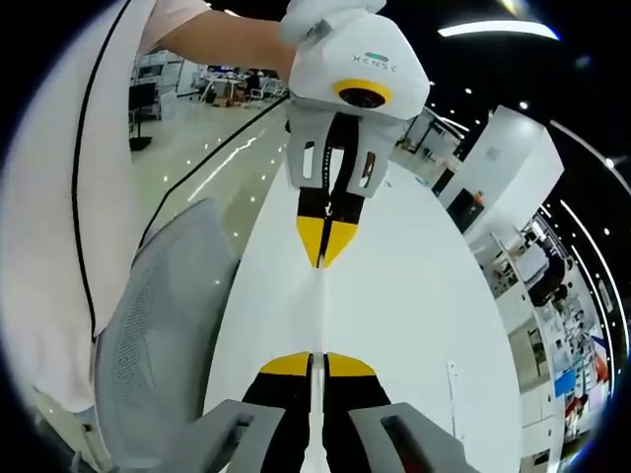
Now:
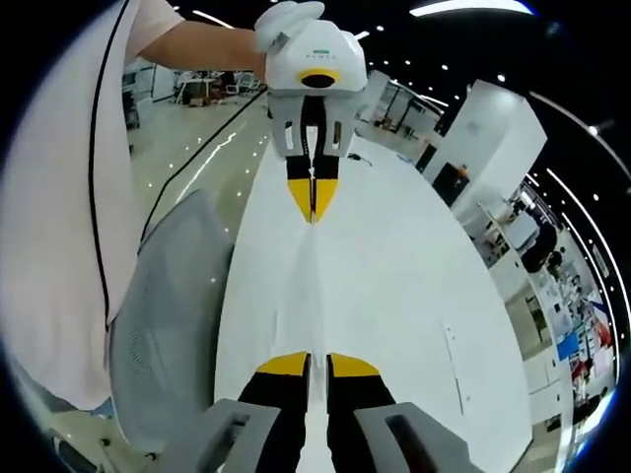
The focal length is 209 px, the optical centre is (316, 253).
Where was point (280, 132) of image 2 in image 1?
[297, 154]
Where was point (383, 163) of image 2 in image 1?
[401, 184]
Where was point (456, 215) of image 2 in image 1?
[469, 242]
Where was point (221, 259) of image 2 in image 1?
[225, 272]
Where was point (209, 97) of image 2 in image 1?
[233, 98]
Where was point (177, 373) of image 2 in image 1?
[167, 386]
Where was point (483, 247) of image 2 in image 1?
[492, 277]
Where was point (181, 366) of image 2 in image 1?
[172, 379]
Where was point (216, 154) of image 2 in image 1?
[233, 157]
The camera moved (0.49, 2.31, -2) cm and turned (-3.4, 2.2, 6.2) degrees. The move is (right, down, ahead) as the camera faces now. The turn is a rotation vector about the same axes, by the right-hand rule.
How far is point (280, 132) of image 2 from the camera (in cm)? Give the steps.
Match in image 1: (297, 154)
Lens distortion: too large to triangulate
Estimated depth ≈ 15.8 cm
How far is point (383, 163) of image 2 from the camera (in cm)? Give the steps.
Match in image 1: (401, 184)
Lens distortion: too large to triangulate
Estimated depth ≈ 124.7 cm
